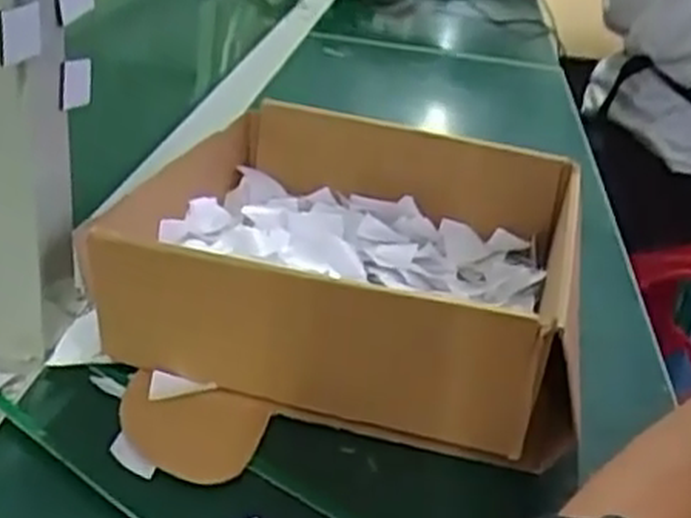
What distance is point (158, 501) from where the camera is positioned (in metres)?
0.348

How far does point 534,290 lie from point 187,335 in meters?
0.191

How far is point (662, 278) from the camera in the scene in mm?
1420

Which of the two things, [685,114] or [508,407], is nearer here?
[508,407]

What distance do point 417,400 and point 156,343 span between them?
0.119 m

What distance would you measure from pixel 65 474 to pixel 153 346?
71 millimetres

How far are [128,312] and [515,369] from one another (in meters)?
0.169

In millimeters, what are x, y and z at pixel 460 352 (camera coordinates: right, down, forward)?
(47, 38, 366)

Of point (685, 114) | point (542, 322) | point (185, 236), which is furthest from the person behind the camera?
point (685, 114)

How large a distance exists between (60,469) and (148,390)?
2.19 inches

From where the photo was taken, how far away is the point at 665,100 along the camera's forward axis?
1.248 meters

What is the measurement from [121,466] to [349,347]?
0.103 meters

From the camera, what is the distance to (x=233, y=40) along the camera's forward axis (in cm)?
151.3

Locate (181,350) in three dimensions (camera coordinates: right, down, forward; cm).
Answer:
(-7.3, 4.1, 40.3)

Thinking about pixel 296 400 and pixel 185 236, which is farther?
pixel 185 236

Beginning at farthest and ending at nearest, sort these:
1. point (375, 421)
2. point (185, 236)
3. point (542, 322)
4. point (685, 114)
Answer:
point (685, 114)
point (185, 236)
point (375, 421)
point (542, 322)

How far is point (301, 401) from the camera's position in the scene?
39.9 centimetres

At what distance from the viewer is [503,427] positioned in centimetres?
37.8

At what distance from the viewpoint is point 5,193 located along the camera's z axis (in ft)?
1.276

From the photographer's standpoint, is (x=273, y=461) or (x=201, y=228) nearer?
(x=273, y=461)

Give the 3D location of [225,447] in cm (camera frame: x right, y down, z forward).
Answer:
(-4.9, 7.8, 37.4)

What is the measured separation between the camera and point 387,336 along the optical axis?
0.370 meters

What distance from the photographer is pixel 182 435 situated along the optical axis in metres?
0.375
